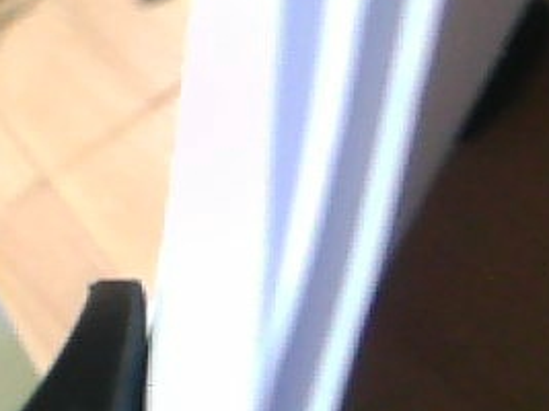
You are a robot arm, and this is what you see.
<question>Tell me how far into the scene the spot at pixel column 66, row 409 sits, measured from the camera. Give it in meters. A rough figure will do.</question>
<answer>~0.09 m.</answer>
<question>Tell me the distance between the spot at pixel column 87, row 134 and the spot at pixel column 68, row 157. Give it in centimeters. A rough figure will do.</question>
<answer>~1 cm.</answer>
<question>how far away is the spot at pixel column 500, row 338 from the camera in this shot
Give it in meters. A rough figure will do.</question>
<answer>~0.22 m.</answer>
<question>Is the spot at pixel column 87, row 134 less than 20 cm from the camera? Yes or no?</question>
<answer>No.</answer>
